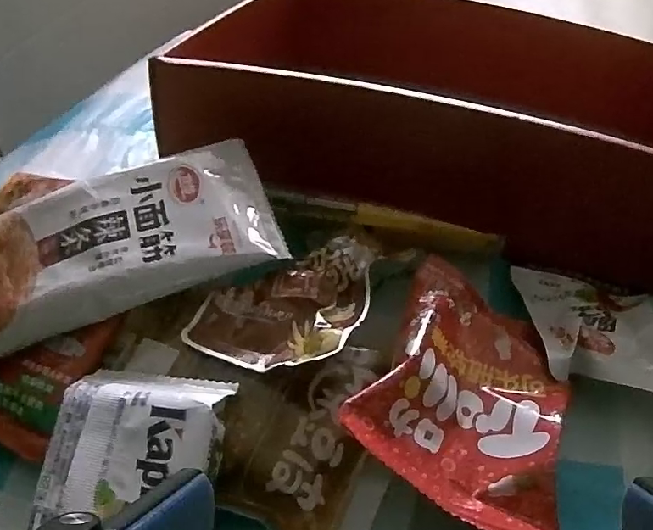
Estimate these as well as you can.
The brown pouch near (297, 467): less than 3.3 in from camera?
no
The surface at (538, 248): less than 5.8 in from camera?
no
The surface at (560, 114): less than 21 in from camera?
yes
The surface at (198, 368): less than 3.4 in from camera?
no
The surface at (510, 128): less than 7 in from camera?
no
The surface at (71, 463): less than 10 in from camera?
yes
